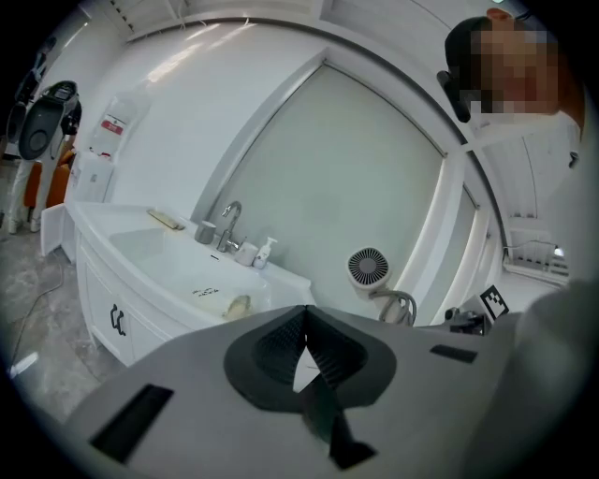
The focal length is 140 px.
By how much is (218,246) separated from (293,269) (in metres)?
0.490

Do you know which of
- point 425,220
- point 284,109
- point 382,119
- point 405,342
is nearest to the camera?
point 405,342

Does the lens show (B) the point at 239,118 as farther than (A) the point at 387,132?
No

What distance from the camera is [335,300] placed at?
1005 millimetres

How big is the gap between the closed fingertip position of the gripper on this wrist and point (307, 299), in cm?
60.3

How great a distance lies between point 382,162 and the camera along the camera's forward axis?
99.1 cm

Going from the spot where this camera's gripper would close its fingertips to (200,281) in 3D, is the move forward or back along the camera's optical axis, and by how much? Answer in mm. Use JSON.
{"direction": "forward", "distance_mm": 421}

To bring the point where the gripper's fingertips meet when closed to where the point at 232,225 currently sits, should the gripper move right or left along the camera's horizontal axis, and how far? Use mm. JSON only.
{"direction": "left", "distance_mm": 349}

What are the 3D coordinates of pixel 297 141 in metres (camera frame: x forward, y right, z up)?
(0.872, -0.039, 0.667)

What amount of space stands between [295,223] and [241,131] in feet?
2.156

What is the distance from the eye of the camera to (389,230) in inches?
41.20

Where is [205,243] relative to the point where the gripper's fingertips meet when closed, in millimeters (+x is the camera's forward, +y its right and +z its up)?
(498, -481, 23)

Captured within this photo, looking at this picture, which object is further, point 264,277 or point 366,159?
point 366,159

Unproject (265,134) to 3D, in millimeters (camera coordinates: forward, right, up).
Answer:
(832, -258, 715)

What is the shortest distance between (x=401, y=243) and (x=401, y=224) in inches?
6.77

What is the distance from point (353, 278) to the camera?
200mm

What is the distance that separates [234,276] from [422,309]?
1603 mm

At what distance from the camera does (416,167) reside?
1.063m

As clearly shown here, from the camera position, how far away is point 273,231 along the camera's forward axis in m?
0.891

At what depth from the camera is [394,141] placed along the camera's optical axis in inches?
39.38

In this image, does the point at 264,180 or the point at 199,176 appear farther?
the point at 264,180

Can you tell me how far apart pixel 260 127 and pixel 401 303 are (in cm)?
115.4

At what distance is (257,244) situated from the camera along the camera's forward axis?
87.8 centimetres

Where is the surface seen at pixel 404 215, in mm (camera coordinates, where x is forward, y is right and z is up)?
(1067, 887, 190)

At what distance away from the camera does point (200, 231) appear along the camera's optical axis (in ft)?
1.900

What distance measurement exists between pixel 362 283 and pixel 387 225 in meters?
1.045

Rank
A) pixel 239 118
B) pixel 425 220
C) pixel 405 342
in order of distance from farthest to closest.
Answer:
pixel 425 220 > pixel 239 118 > pixel 405 342
